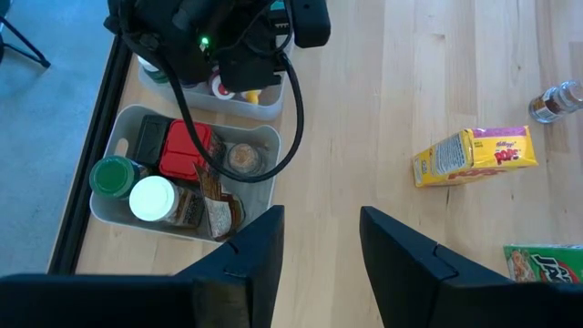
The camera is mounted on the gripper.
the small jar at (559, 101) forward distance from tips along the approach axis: 29.5cm
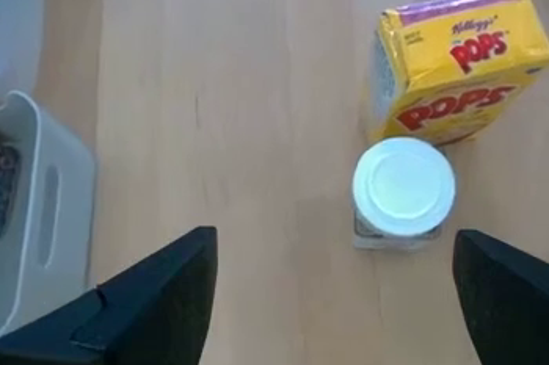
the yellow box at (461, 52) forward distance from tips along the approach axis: 12.4cm
